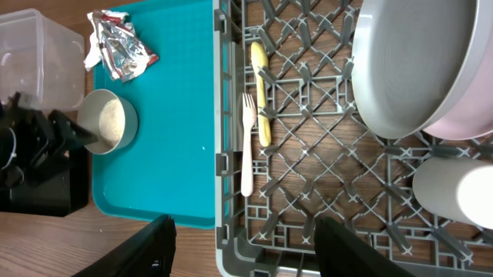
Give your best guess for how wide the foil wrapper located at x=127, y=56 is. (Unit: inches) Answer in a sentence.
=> The foil wrapper located at x=127, y=56 has a width of 2.9 inches.
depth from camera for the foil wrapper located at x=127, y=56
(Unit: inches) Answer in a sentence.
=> The foil wrapper located at x=127, y=56 lies at roughly 18.0 inches from the camera.
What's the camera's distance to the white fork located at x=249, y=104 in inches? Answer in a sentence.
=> The white fork located at x=249, y=104 is at a depth of 14.9 inches.
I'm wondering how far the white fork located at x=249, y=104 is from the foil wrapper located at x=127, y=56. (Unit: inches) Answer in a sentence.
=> From the foil wrapper located at x=127, y=56 to the white fork located at x=249, y=104 it is 10.0 inches.
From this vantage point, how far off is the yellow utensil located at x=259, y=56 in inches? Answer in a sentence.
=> The distance between the camera and the yellow utensil located at x=259, y=56 comes out to 14.5 inches.
